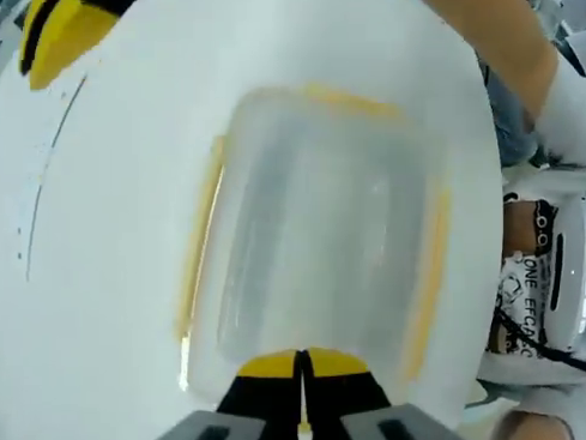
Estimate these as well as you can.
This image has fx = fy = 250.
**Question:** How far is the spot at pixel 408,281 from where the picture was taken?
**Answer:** 20.5 cm

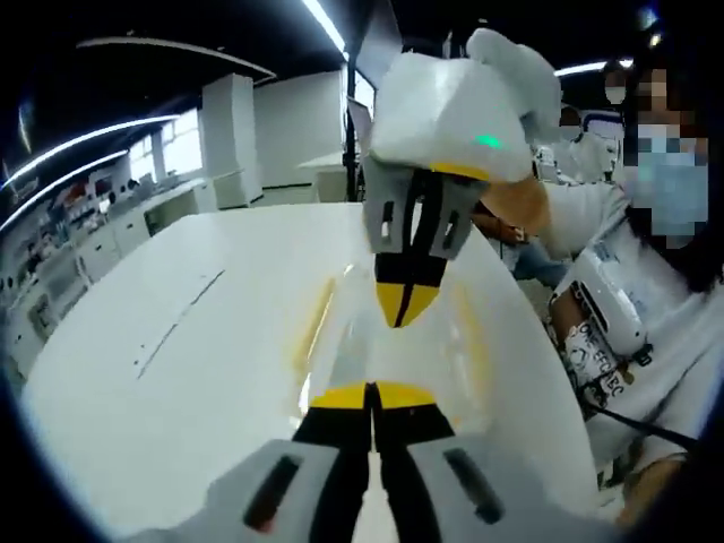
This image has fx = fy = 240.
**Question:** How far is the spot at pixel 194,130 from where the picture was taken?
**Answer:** 325.6 cm

